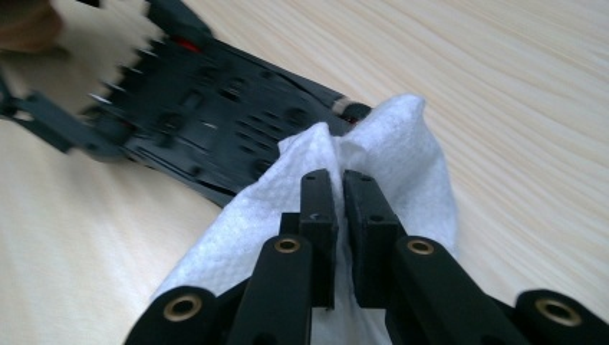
what is distance between the spot at 457,58 and the spot at 537,25
Measure in cm. A rough figure will do. Reply in plain English.
approx 7 cm

Of the spot at 437,319 and the spot at 537,25, which has the smaller depth? Reply in plain English.
Closer: the spot at 437,319

Need to know if the spot at 33,203 is further from the camera than the spot at 76,122. Write 1 for yes and 0 for no.
1

